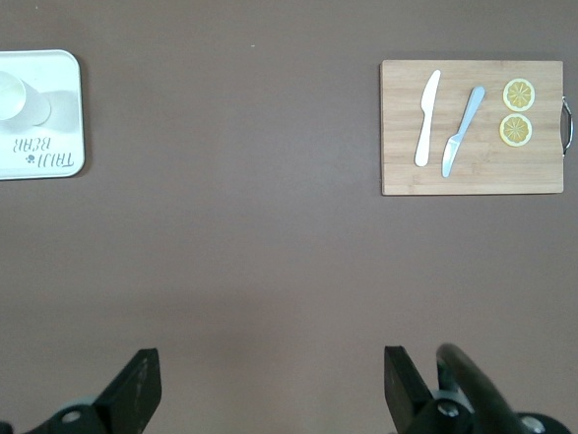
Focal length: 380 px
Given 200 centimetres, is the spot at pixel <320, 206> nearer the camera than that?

yep

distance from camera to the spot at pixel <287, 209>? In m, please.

Maybe 0.68 metres.

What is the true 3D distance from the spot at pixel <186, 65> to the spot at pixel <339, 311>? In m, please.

Roughly 0.52 metres in a straight line.

